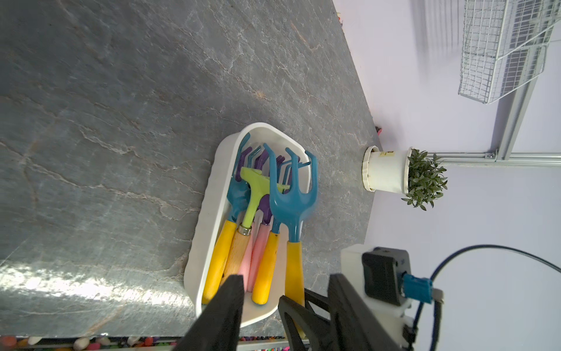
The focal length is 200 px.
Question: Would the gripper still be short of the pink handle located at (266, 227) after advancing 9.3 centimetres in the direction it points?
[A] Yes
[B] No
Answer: A

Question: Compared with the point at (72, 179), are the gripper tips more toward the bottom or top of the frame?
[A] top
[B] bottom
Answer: B

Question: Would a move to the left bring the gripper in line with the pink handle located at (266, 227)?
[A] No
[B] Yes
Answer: B

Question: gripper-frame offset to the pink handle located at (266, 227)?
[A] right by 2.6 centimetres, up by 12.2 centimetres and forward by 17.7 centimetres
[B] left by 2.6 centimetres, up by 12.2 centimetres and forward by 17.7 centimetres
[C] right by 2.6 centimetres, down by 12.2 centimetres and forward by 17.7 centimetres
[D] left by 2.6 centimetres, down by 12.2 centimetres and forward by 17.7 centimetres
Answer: D

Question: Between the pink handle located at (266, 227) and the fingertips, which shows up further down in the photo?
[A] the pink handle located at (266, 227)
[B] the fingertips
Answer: B

